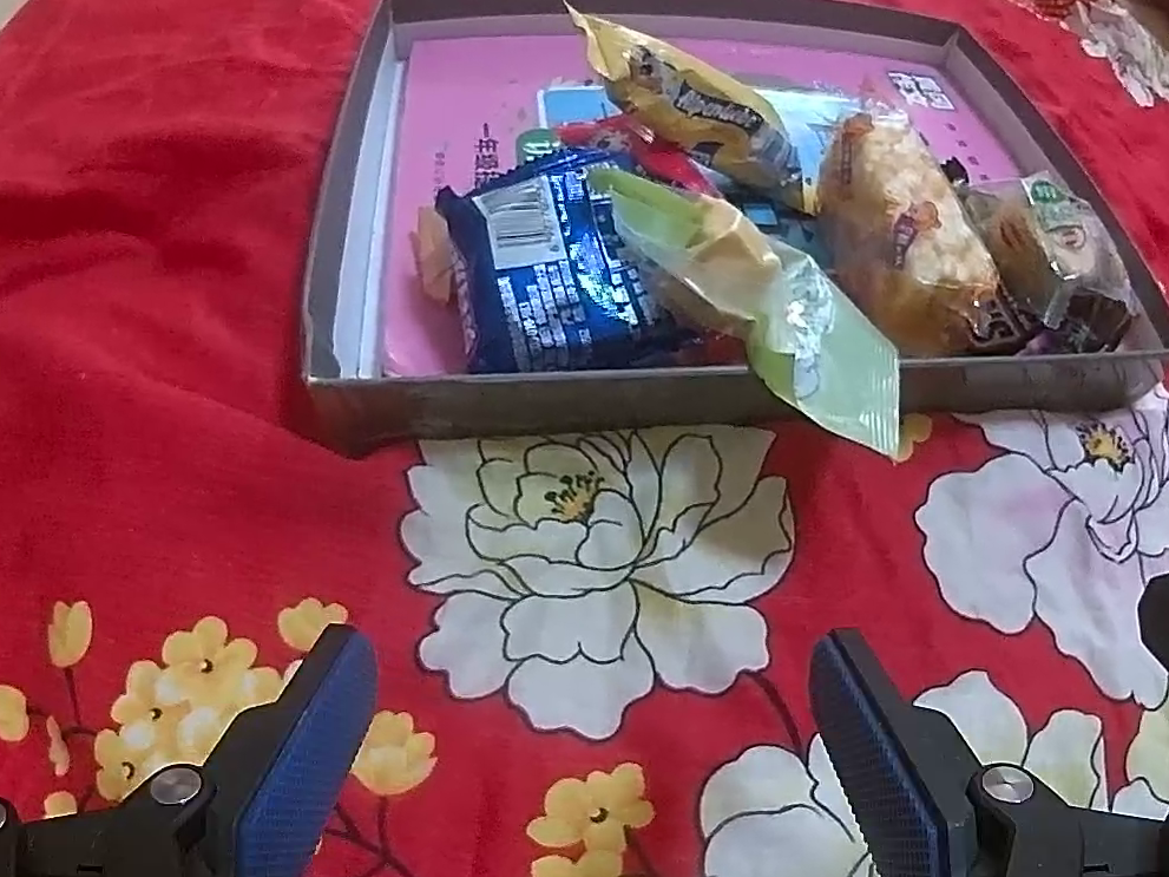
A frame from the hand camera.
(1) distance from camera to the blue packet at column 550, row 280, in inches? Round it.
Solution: 8 inches
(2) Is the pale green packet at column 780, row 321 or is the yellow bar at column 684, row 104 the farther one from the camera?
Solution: The yellow bar
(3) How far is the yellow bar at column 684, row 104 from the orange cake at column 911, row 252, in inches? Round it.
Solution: 3 inches
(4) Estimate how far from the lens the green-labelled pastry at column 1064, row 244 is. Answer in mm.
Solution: 190 millimetres
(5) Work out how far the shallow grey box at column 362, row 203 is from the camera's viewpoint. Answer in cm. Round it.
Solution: 23 centimetres
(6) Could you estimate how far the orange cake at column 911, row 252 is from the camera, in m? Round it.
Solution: 0.19 metres
